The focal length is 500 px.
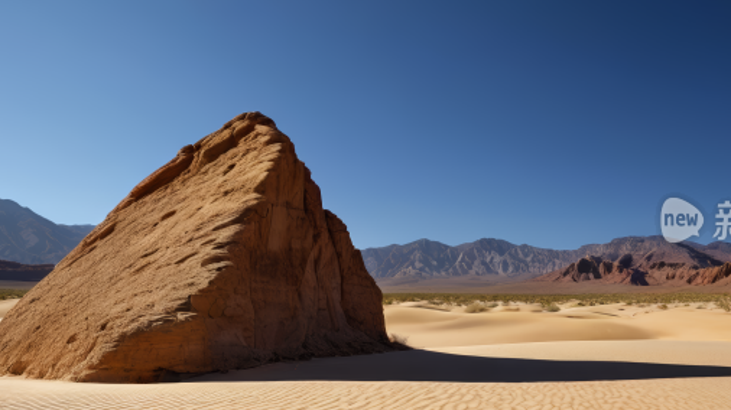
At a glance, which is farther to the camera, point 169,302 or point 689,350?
point 689,350

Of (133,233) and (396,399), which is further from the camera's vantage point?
(133,233)

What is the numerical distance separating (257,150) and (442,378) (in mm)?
7921

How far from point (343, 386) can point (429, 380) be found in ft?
5.97

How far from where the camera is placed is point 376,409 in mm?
5984

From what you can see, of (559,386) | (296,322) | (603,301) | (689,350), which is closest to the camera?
(559,386)

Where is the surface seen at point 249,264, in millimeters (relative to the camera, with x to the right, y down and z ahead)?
(-2463, 1319, 10975)

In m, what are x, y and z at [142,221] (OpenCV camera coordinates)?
(-6.00, 0.49, 14.12)

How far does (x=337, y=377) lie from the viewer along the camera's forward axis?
8850mm

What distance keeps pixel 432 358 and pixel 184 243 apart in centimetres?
698

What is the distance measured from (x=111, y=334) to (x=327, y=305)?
5.80 metres

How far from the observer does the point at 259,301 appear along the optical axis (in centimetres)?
1102

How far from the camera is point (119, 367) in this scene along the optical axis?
893cm

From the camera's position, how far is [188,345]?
30.1 ft

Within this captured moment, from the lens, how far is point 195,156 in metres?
15.8

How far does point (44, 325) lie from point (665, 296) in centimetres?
6737

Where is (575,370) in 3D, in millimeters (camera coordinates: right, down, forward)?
(4554, 3597, 10427)

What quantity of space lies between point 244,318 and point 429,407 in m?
5.46

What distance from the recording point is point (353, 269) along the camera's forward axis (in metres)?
16.0

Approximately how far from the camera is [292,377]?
875 centimetres

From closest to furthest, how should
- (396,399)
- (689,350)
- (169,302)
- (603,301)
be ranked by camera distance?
(396,399)
(169,302)
(689,350)
(603,301)

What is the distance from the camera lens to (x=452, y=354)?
586 inches

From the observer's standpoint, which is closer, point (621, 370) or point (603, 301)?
point (621, 370)
